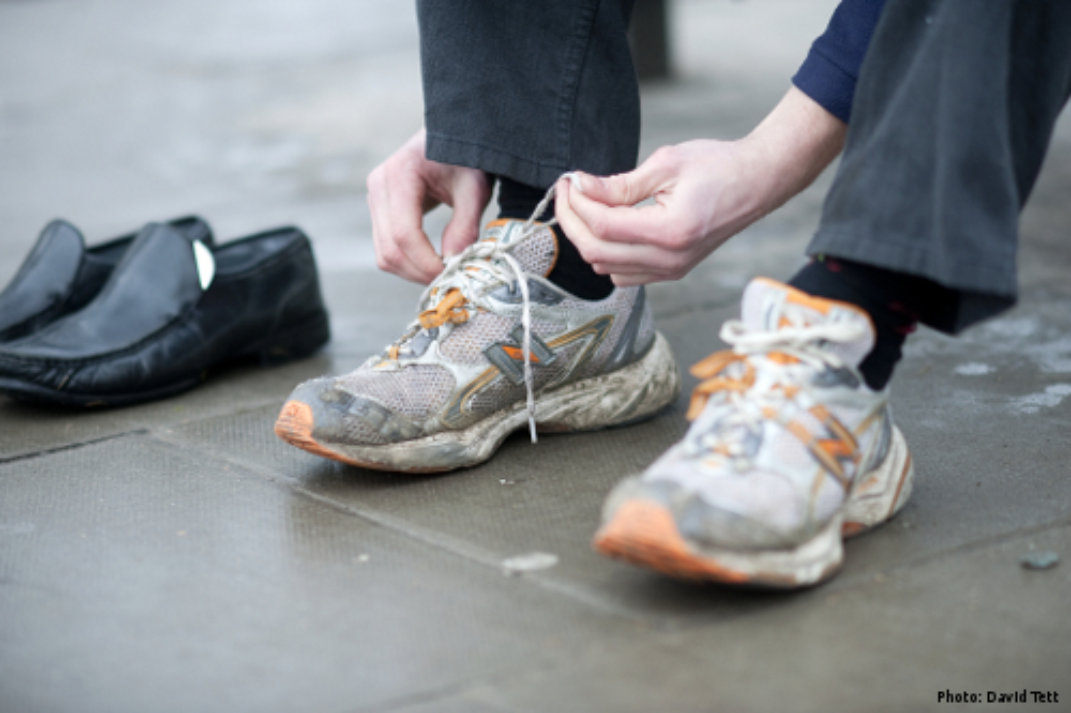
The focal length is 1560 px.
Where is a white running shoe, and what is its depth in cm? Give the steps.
Pixel: (491, 367)
Edges: (277, 431), (650, 315)
Size in the image = sqrt((650 - 277)^2 + (431 - 315)^2) = 391 px
True size ≈ 28.7 cm
Distance = focal length * true size / size in the image = 1560 * 28.7 / 391 = 114.5 cm
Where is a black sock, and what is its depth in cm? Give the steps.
Pixel: (879, 305)
Edges: (804, 266), (941, 322)
Size in the image = sqrt((941 - 804)^2 + (322 - 266)^2) = 148 px
True size ≈ 9.3 cm
Distance = focal length * true size / size in the image = 1560 * 9.3 / 148 = 98.0 cm
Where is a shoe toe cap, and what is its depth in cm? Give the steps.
Pixel: (339, 418)
Edges: (283, 410), (418, 429)
Size in the image = sqrt((418 - 283)^2 + (429 - 410)^2) = 136 px
True size ≈ 9.5 cm
Distance = focal length * true size / size in the image = 1560 * 9.5 / 136 = 109.0 cm
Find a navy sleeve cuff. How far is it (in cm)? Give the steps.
Pixel: (825, 84)
Edges: (804, 61), (851, 114)
Size in the image = sqrt((851 - 804)^2 + (114 - 61)^2) = 71 px
True size ≈ 4.7 cm
Distance = focal length * true size / size in the image = 1560 * 4.7 / 71 = 103.3 cm
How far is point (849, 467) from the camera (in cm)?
96.3
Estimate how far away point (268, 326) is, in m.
1.438
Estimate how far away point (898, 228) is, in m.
0.935
